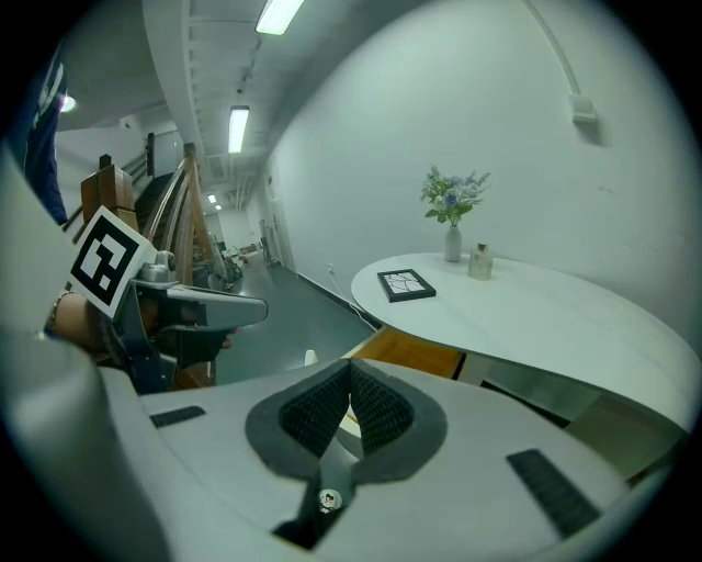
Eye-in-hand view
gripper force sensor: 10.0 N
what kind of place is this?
an indoor hallway or corridor

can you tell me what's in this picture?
a fisheye view from a gripper shows a white rounded table with a vase of flowers, a small bottle and a dark picture frame, next to a long hallway where another gripper with a black and white marker is being held on the left.

I need to know: is the point at [412, 355] over 20cm from the camera? Yes or no?
yes

Next, the distance between the surface at [332, 266] and the point at [412, 355]. [cm]
130.4

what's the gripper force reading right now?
the gripper force is reading 10.0 N.

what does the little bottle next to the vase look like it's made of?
it looks like it's made of glass.

